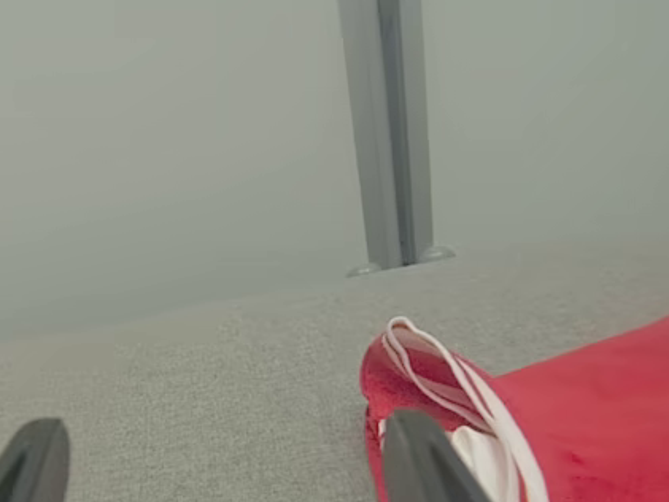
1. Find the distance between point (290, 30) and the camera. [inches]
25.4 inches
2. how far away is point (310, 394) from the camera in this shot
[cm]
33.4 centimetres
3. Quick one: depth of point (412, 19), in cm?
66.3 centimetres
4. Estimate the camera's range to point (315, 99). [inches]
26.4 inches
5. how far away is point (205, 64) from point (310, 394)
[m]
0.387 metres
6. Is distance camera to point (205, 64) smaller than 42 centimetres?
no
